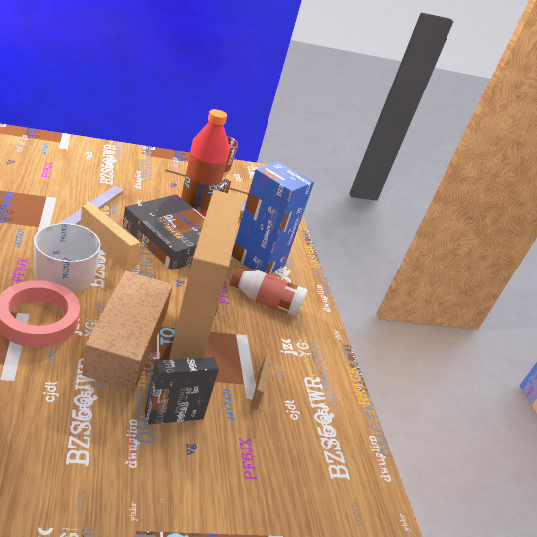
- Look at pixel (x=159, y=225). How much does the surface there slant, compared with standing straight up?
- 90 degrees
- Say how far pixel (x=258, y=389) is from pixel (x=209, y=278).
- 179 mm
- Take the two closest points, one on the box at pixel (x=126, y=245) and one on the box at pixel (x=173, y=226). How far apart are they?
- 45 mm
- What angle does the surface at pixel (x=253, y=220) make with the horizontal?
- 90 degrees
